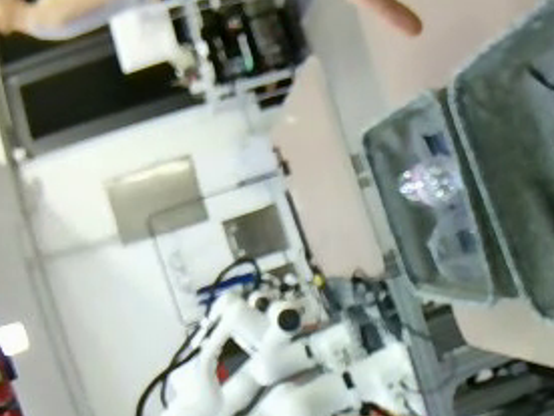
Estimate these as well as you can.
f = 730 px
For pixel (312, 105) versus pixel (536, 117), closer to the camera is pixel (536, 117).
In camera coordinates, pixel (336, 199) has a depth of 7 ft.
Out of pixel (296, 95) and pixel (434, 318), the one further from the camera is pixel (296, 95).
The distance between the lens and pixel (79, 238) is 20 ft.
